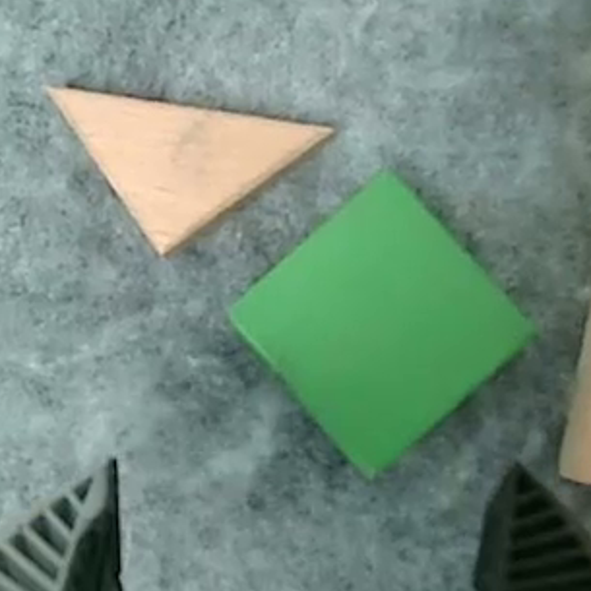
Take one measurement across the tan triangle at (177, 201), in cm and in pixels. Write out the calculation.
Physical size ≈ 2.5 cm
Edges: (170, 252), (191, 108)
Apparent size = sqrt((191 - 170)^2 + (252 - 108)^2) = 146 px
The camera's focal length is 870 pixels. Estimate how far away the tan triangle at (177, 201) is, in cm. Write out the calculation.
Distance = focal length * physical size / apparent size = 870 * 2.5 / 146 = 14.9 cm
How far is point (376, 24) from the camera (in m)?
0.150
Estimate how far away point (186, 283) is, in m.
0.153
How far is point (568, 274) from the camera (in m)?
0.147
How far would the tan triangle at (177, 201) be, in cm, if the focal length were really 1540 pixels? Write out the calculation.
Distance = focal length * physical size / apparent size = 1540 * 2.5 / 146 = 26.4 cm
